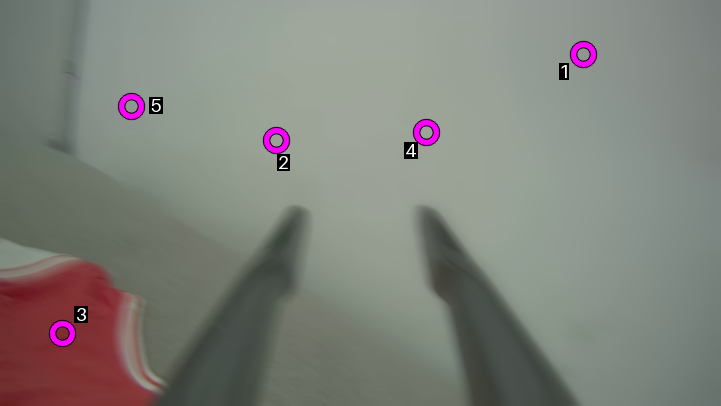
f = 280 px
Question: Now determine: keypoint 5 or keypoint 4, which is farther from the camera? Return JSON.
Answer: {"result": "keypoint 5"}

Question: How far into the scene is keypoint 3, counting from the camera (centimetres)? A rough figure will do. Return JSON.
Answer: {"result_cm": 22}

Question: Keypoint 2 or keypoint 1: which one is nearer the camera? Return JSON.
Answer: {"result": "keypoint 1"}

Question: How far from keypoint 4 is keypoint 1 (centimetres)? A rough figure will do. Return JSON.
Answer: {"result_cm": 28}

